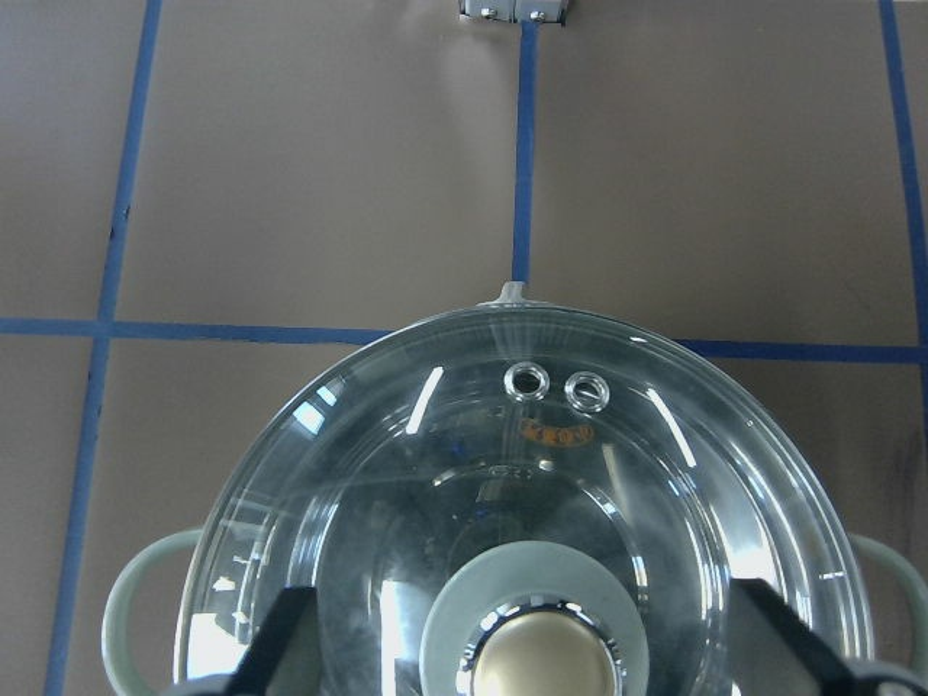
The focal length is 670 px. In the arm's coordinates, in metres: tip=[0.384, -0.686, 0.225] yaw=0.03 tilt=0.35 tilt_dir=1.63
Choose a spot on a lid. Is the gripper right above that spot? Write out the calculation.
Lid: at (524, 409)
Where the gripper would land: (511, 581)
Offset right in the image ~ 0.010 m
Offset up in the image ~ 0.063 m
Image right, in the arm's axes = (cos(yaw), sin(yaw)) = (cos(0.03), sin(0.03)) = (1.000, 0.030)
Image up, in the arm's axes = (-sin(yaw), cos(yaw)) = (-0.030, 1.000)
Move = offset right * image right + offset up * image up = 0.010 * (1.000, 0.030) + 0.063 * (-0.030, 1.000) = (0.008, 0.063) m
New position = tip + move = (0.384, -0.686) + (0.008, 0.063) = (0.392, -0.623) m
Distance to move = sqrt(0.008**2 + 0.063**2) = 0.064 m
Lined up (within 0.02 m)? 0.064 >= 0.02, so no
